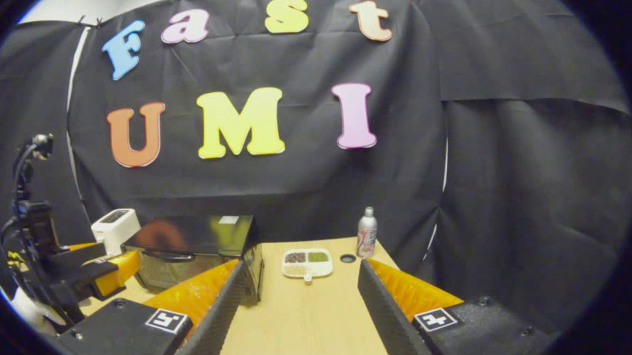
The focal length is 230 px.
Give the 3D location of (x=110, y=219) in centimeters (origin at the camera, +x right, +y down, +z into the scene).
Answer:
(-76.1, 18.2, 55.8)

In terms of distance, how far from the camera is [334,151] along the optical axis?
86.5 cm

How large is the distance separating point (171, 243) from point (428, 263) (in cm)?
114.4

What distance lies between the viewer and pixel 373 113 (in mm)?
851

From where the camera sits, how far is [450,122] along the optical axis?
2.804 feet

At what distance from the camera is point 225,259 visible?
42.4 cm

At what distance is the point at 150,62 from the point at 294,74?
2.179 feet

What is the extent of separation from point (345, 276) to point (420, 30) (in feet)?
4.19

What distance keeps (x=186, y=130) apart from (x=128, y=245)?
0.56m

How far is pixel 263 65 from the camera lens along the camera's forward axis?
0.78 m

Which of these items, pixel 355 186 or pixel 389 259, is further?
pixel 355 186

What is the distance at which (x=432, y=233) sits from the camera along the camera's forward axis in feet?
3.27

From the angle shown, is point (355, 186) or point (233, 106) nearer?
point (233, 106)

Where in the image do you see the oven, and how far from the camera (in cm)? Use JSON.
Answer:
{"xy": [196, 251], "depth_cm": 42.0}

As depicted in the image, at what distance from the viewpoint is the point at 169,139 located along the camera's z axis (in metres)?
0.74

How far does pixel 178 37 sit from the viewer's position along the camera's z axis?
26.15 inches

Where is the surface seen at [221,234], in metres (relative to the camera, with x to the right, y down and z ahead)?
(-0.232, 0.163, 0.506)

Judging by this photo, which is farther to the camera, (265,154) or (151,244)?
(265,154)
